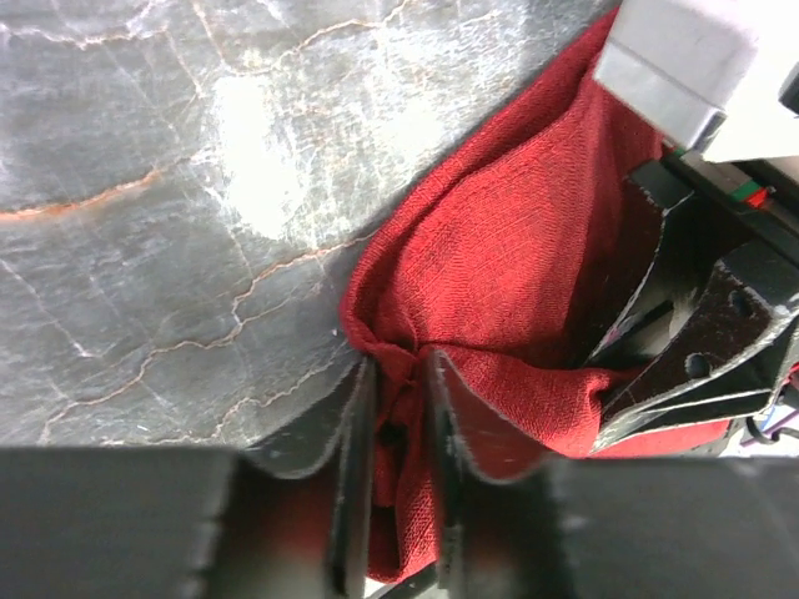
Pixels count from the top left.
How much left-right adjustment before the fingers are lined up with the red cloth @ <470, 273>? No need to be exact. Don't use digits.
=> right by two centimetres
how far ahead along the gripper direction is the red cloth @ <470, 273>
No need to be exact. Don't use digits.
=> three centimetres
